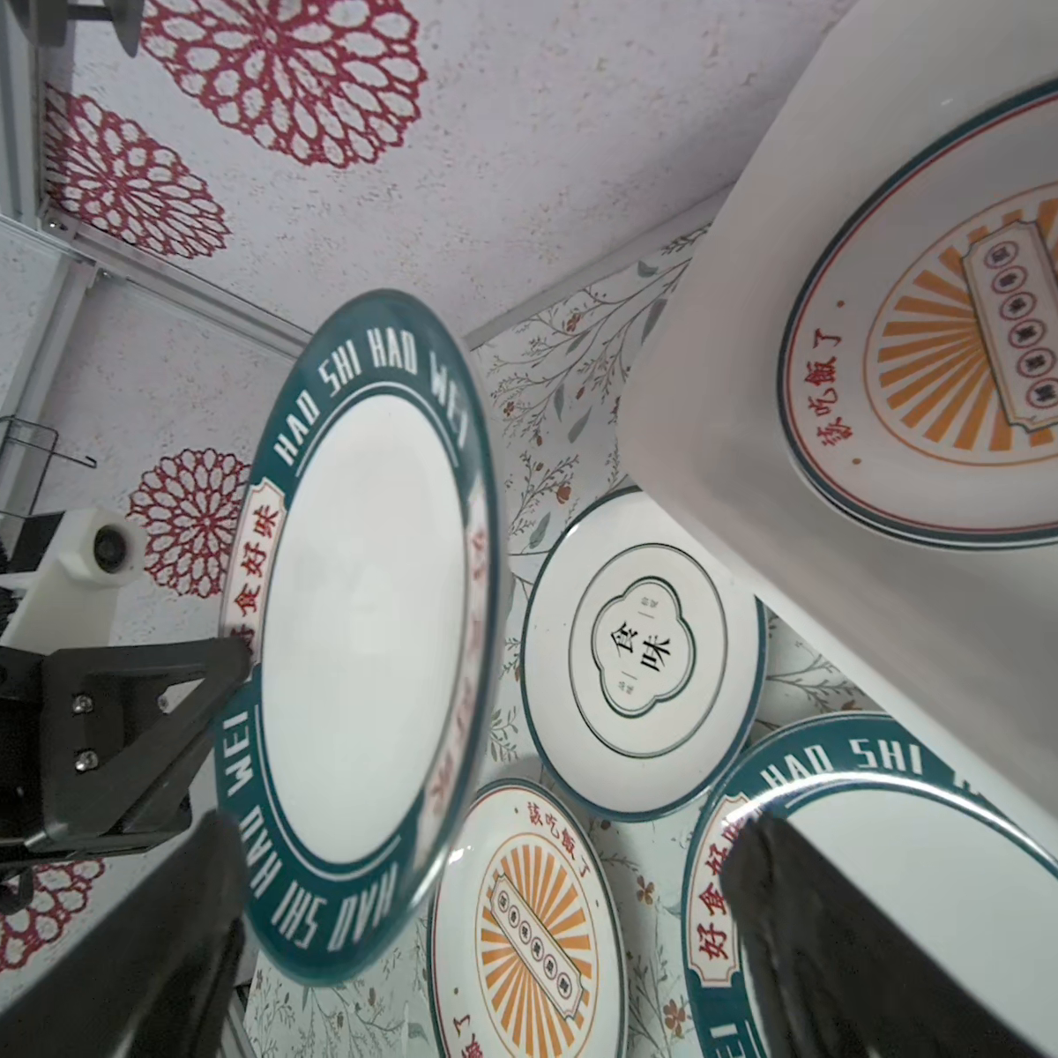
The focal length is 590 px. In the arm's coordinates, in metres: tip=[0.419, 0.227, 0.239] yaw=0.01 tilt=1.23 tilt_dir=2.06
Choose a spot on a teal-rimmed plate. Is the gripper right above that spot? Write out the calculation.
Teal-rimmed plate: at (369, 641)
Going straight down, the gripper lands at: (990, 880)
Error right in the picture ~ -0.093 m
Error up in the picture ~ 0.063 m
Picture right, in the arm's axes = (cos(yaw), sin(yaw)) = (cos(0.01), sin(0.01)) = (1.000, 0.010)
Picture up, in the arm's axes = (-sin(yaw), cos(yaw)) = (-0.010, 1.000)
Move = error right * picture right + error up * picture up = -0.093 * (1.000, 0.010) + 0.063 * (-0.010, 1.000) = (-0.094, 0.062) m
New position = tip + move = (0.419, 0.227) + (-0.094, 0.062) = (0.325, 0.289) m
Length of the move = sqrt((-0.094)**2 + 0.062**2) = 0.113 m
Lined up (within 0.02 m)? 0.113 >= 0.02, so no
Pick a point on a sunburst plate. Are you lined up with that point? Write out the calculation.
Sunburst plate: at (1052, 313)
Going straight down, the gripper lands at: (990, 880)
Error right in the picture ~ 0.089 m
Error up in the picture ~ 0.178 m
Picture right, in the arm's axes = (cos(yaw), sin(yaw)) = (cos(0.01), sin(0.01)) = (1.000, 0.010)
Picture up, in the arm's axes = (-sin(yaw), cos(yaw)) = (-0.010, 1.000)
Move = error right * picture right + error up * picture up = 0.089 * (1.000, 0.010) + 0.178 * (-0.010, 1.000) = (0.087, 0.179) m
New position = tip + move = (0.419, 0.227) + (0.087, 0.179) = (0.506, 0.406) m
Length of the move = sqrt(0.087**2 + 0.179**2) = 0.199 m
Lined up (within 0.02 m)? 0.199 >= 0.02, so no
